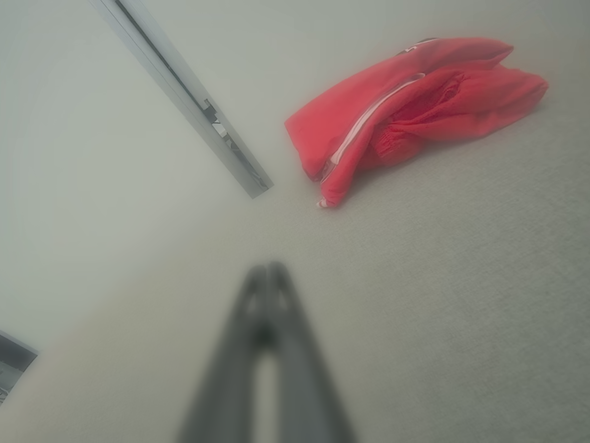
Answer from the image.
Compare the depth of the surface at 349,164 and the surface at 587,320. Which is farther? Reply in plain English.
Ranking the surface at 349,164 and the surface at 587,320 by depth, the farther comes out as the surface at 349,164.
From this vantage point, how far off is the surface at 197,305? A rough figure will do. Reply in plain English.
Measured from the camera, the surface at 197,305 is 330 millimetres away.
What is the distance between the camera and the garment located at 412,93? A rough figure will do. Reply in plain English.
Looking through the camera, the garment located at 412,93 is about 284 millimetres away.
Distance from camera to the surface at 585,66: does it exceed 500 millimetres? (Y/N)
N.
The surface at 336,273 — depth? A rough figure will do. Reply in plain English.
The surface at 336,273 appears at a camera distance of 248 millimetres.
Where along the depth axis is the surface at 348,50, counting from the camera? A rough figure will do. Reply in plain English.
The estimated depth of the surface at 348,50 from the camera is 668 millimetres.
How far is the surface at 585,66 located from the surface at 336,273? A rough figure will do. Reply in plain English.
The surface at 585,66 and the surface at 336,273 are 278 millimetres apart.
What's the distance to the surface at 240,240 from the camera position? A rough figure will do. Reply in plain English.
From where the picture was taken, the surface at 240,240 is about 386 millimetres away.
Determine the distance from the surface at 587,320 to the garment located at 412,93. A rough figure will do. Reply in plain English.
The surface at 587,320 and the garment located at 412,93 sit about 212 millimetres from each other.
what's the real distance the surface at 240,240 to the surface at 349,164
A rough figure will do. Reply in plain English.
distance from the surface at 240,240 to the surface at 349,164 is roughly 169 millimetres
